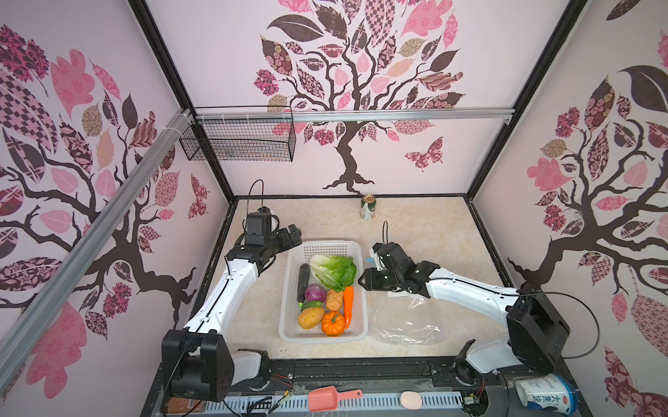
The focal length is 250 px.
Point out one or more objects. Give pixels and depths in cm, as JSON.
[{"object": "green beverage can", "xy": [367, 206], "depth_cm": 106.8}]
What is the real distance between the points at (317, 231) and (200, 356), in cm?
74.7
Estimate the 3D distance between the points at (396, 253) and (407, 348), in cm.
36.4
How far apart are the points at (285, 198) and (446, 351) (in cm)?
93.1
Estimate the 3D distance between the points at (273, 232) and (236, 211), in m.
0.571
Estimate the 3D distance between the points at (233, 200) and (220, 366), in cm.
95.3
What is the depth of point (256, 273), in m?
0.577
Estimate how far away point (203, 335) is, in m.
0.419
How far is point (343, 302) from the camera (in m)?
0.873
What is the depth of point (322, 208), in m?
1.206
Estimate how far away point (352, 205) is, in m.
1.219
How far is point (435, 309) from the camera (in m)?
0.893
